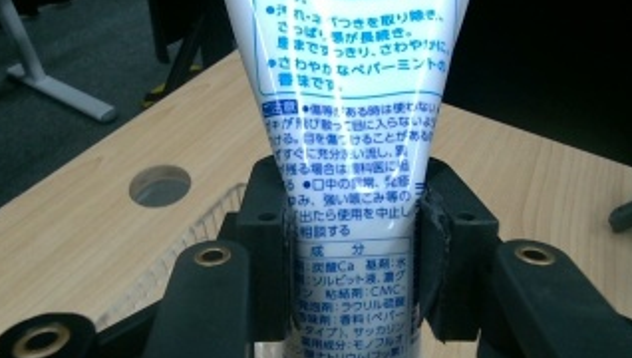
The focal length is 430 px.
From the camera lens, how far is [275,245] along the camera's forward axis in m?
0.08

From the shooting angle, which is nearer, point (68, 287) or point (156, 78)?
point (68, 287)

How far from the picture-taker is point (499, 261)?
7.4 cm

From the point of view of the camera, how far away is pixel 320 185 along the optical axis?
0.09m

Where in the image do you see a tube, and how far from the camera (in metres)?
(346,156), 0.089 metres

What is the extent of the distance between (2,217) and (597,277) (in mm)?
445

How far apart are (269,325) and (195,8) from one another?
1351 mm

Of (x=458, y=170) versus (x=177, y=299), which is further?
(x=458, y=170)

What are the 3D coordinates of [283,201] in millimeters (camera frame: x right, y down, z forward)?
(-7, 5, 87)

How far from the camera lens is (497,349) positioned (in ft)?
0.25

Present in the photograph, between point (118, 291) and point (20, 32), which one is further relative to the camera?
point (20, 32)

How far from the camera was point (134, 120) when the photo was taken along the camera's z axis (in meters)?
0.41

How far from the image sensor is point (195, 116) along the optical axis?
42.3cm

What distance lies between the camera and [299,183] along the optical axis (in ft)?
0.29

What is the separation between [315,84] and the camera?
0.09 meters

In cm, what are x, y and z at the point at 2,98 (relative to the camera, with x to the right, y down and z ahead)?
(-106.1, -27.2, 146.2)

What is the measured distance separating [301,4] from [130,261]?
0.878 feet
